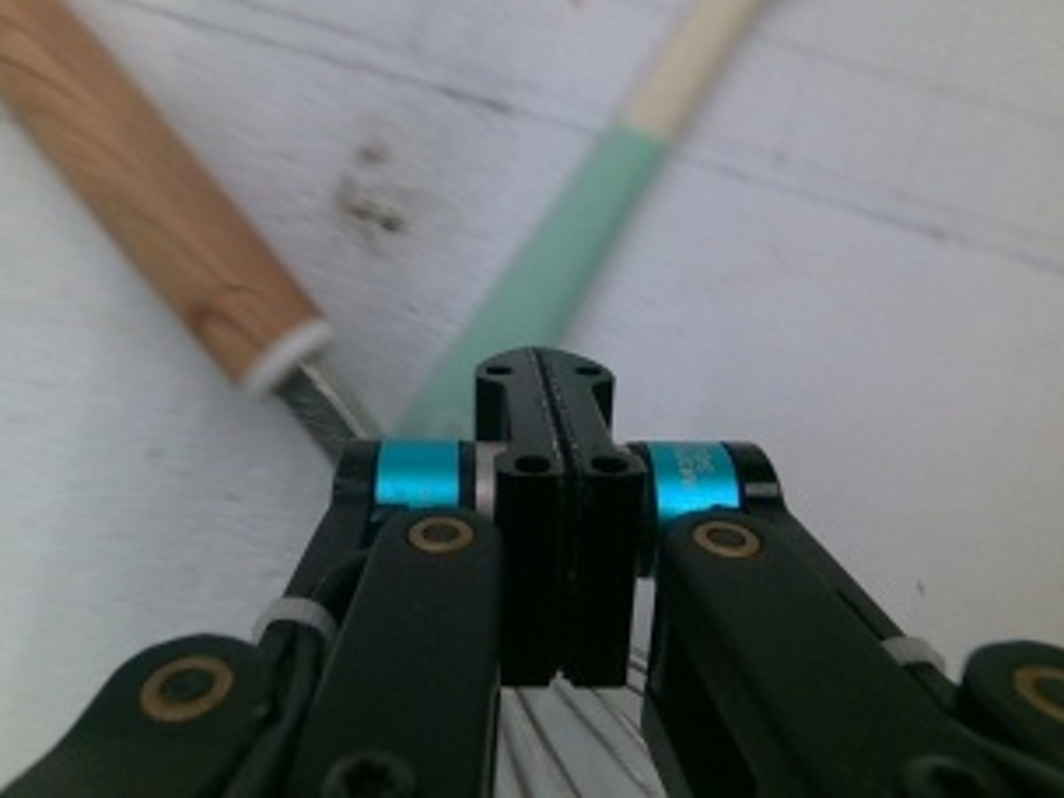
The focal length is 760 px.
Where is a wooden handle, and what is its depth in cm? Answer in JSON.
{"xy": [187, 236], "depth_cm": 13.5}
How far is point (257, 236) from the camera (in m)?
0.143
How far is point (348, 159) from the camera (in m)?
0.147
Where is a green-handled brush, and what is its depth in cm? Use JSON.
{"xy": [526, 313], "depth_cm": 14.8}
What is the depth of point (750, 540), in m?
0.068
